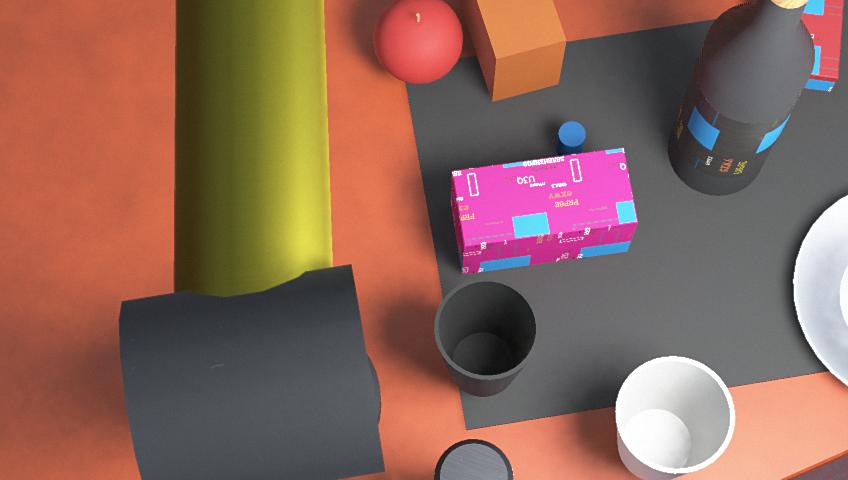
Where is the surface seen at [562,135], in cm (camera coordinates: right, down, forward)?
(10.7, -8.1, 131.3)

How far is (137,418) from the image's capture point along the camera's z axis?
2.195ft

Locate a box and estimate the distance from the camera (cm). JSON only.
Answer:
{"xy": [542, 210], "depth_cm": 125.2}

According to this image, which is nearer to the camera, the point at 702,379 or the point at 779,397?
the point at 702,379

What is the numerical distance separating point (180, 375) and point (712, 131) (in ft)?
2.110

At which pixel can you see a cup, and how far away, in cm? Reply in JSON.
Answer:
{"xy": [486, 334], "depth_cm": 129.2}

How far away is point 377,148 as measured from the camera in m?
1.346

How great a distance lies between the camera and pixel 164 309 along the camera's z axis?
69.2cm

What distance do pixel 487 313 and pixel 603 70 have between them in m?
0.239

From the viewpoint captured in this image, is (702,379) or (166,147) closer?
(702,379)

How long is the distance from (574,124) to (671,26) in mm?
133

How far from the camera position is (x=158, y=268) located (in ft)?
4.315

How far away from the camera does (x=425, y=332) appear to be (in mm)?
1299

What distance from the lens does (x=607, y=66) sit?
1366mm

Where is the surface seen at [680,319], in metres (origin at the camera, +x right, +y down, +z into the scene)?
(0.196, 0.061, 1.300)

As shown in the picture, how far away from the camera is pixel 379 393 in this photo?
1252mm

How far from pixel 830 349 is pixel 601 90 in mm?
272

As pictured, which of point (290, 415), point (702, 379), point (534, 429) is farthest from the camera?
point (534, 429)

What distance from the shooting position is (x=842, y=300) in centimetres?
130.0
